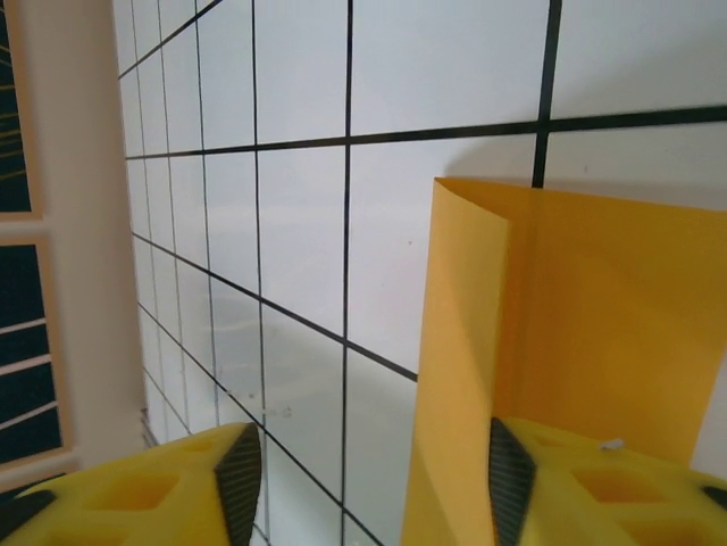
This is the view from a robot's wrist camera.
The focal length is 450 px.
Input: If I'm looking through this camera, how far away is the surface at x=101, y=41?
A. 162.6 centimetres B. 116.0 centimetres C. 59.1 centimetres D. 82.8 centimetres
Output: C
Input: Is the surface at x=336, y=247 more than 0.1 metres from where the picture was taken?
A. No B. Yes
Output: B
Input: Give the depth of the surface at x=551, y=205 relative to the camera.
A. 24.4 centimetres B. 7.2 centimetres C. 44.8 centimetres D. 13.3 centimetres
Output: D
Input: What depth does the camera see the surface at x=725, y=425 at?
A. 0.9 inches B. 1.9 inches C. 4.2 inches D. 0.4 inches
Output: C
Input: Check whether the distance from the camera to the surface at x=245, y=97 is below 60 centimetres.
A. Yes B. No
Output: A
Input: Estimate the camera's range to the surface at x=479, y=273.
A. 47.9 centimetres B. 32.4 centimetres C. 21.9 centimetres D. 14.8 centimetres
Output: D
